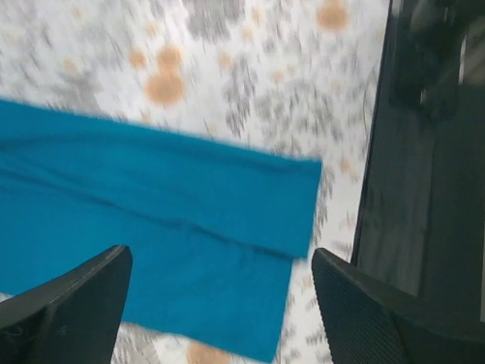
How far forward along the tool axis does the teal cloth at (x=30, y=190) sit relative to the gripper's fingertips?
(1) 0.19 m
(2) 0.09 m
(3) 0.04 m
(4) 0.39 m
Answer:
1
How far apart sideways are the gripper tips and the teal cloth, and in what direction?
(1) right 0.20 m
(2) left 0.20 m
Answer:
2
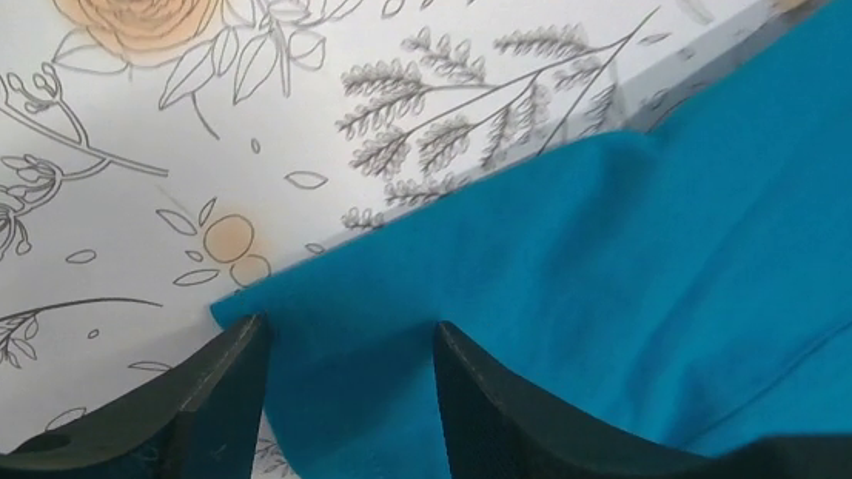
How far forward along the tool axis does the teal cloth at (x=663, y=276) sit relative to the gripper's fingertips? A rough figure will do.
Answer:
0.02 m
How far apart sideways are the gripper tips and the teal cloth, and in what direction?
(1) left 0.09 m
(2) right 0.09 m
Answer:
2
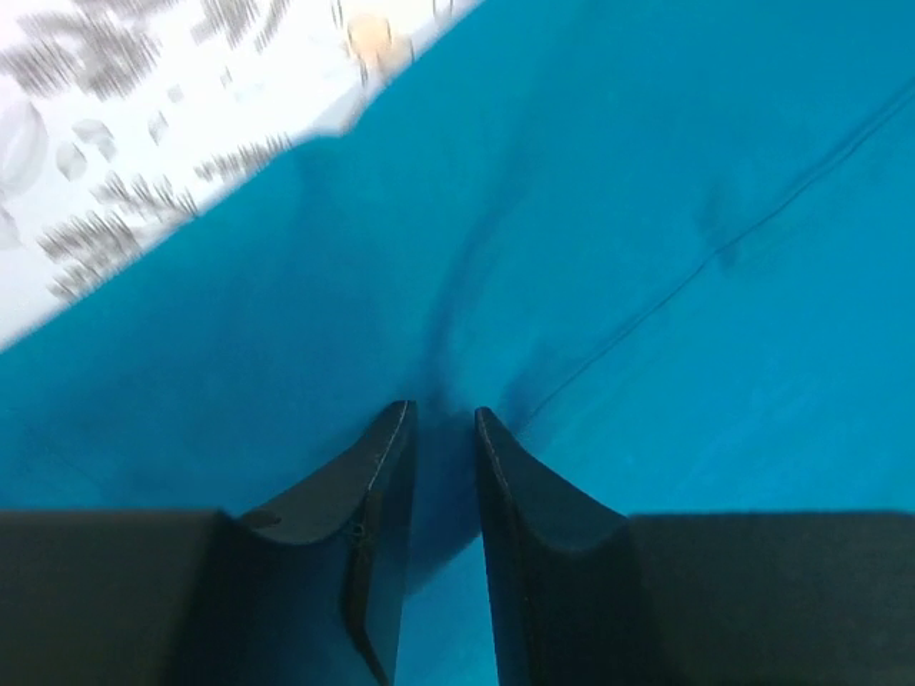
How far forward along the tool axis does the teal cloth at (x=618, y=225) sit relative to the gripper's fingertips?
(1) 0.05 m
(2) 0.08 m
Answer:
1
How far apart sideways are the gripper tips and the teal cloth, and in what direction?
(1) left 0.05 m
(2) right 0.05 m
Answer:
2
